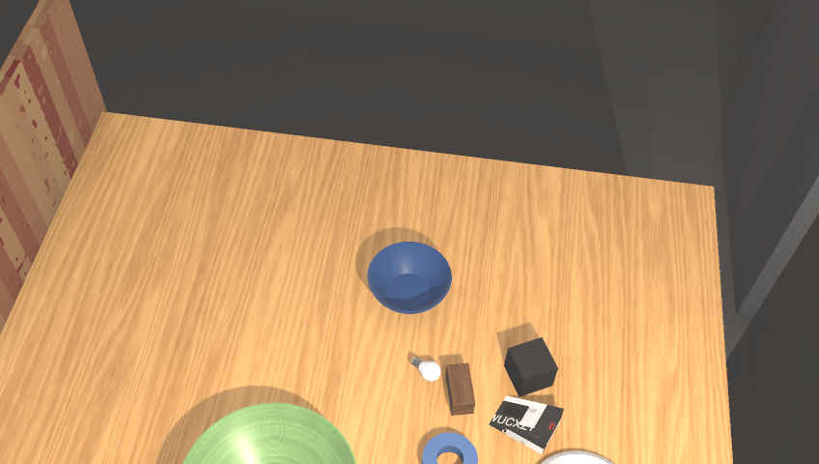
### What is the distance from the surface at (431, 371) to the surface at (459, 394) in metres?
0.05 m

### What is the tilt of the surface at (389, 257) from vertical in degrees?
31 degrees

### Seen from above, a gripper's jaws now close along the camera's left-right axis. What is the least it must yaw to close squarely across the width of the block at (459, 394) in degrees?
8 degrees

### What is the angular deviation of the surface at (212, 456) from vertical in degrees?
49 degrees

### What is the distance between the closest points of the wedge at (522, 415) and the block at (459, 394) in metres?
0.02 m

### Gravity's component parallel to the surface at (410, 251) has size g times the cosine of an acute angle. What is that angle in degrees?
30 degrees

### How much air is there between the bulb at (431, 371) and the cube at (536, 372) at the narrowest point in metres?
0.08 m

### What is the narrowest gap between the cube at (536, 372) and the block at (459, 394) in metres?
0.05 m

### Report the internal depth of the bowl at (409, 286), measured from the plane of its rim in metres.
0.04 m

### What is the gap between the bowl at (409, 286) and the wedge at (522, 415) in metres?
0.14 m

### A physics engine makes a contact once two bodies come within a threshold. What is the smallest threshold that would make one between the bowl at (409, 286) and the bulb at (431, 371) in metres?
0.05 m

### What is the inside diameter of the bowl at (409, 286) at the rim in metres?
0.11 m

